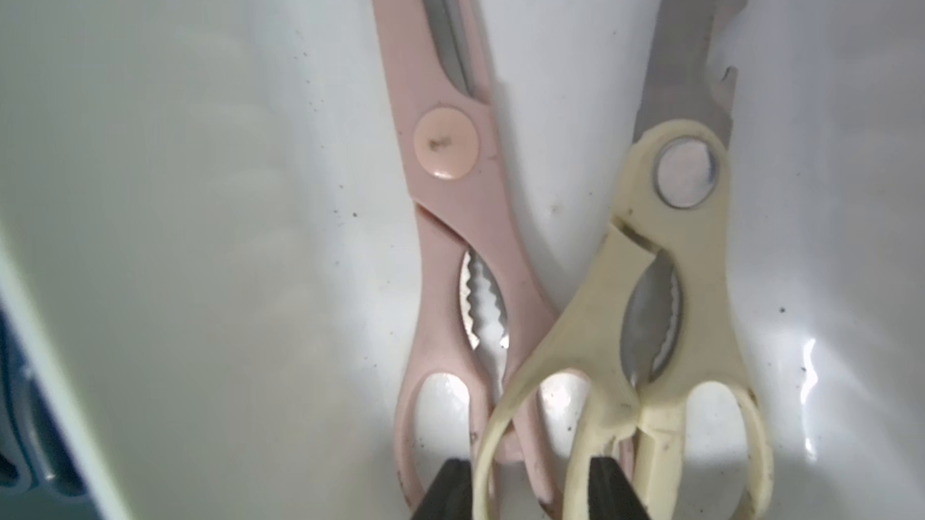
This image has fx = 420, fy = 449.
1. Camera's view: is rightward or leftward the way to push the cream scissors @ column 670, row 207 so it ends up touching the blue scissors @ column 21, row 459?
Leftward.
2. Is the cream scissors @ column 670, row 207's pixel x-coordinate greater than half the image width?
Yes.
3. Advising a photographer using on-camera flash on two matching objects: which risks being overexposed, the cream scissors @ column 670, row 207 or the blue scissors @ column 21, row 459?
The cream scissors.
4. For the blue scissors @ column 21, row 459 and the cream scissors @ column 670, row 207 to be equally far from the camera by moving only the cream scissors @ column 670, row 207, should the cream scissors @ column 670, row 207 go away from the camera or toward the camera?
Away from the camera.
